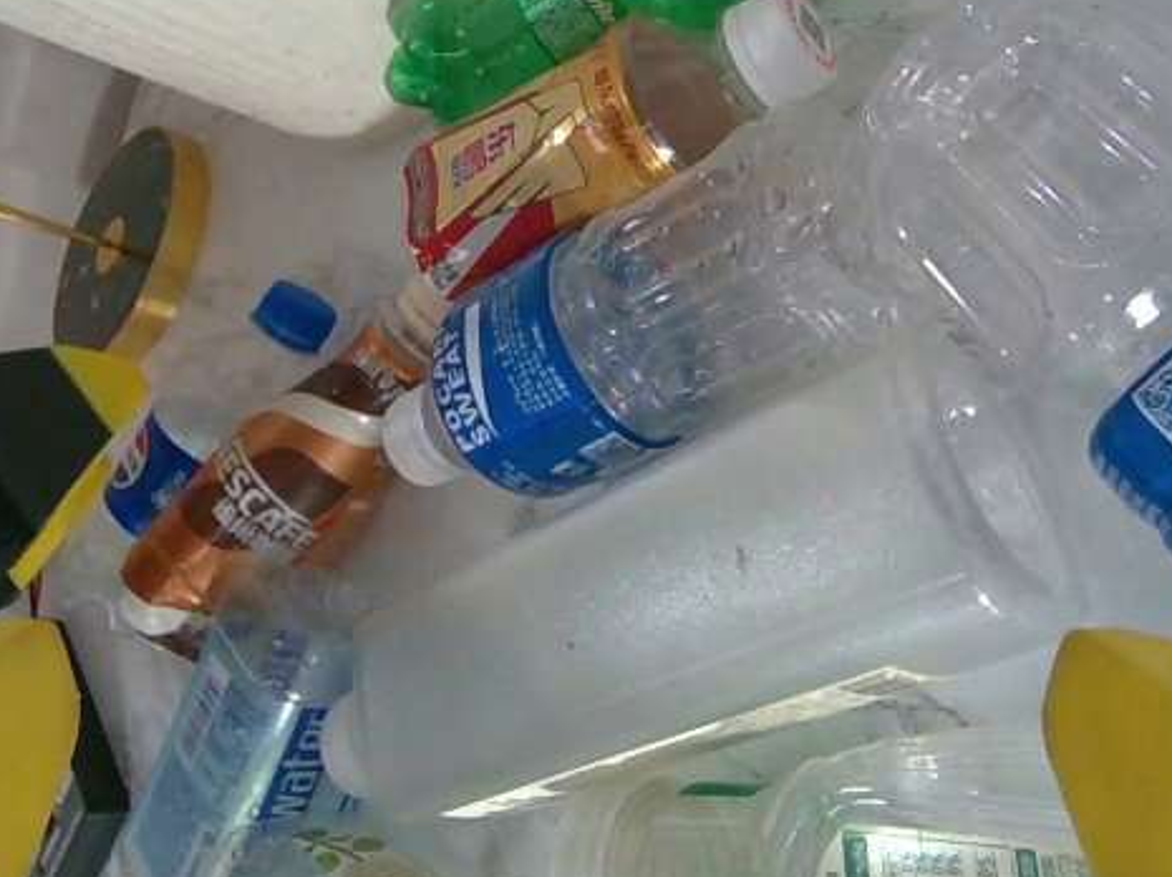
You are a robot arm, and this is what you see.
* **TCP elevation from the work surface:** 0.150 m
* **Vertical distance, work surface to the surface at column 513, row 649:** 0.055 m
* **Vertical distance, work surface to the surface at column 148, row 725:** 0.000 m
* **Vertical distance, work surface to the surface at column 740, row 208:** 0.061 m
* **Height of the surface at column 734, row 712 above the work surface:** 0.048 m
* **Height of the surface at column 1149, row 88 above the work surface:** 0.062 m
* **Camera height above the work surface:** 0.223 m
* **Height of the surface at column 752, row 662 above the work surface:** 0.053 m
